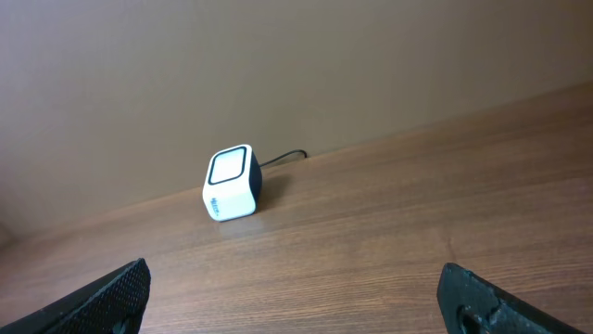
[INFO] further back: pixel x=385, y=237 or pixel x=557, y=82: pixel x=557, y=82
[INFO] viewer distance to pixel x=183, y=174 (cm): 70.7
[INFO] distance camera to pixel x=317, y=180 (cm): 54.3
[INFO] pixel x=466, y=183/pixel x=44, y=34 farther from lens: pixel x=44, y=34
